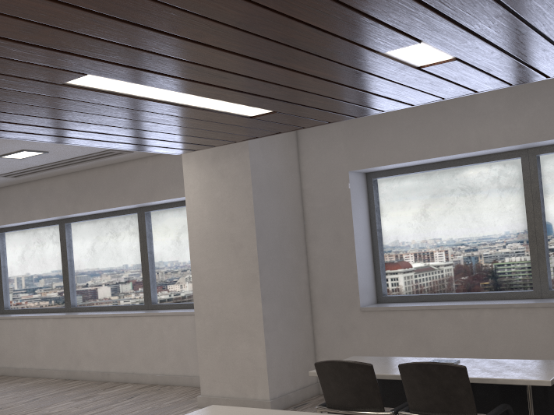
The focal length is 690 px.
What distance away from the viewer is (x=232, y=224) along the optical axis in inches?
276

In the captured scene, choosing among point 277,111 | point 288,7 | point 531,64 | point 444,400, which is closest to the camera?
point 288,7

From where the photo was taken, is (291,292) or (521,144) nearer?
(521,144)

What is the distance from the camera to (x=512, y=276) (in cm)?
661

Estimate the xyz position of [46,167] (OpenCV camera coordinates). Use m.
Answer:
(-3.01, -0.52, 9.13)

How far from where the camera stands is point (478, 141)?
6.39 meters

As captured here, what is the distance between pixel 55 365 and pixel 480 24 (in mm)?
8784

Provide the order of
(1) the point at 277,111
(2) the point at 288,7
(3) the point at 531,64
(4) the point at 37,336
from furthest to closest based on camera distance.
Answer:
1. (4) the point at 37,336
2. (1) the point at 277,111
3. (3) the point at 531,64
4. (2) the point at 288,7

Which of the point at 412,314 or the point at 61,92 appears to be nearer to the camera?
the point at 61,92

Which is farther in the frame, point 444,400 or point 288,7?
point 444,400

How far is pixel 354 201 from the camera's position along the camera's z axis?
724 cm

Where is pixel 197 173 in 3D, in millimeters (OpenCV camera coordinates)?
(-831, -357, 7280)

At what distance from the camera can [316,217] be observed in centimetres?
744

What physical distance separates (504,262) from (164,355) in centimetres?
445

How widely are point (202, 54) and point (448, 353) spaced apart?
448 centimetres

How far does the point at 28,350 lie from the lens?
1049 centimetres

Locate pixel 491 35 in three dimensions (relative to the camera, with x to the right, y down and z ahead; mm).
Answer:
(976, -783, 3152)

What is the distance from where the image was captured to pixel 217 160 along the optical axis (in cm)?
712

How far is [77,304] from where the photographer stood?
1047cm

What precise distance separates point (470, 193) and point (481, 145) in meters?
0.66

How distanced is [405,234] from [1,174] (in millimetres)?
5562

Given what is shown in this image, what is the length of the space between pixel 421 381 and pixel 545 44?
5.91ft

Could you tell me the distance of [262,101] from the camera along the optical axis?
4136mm
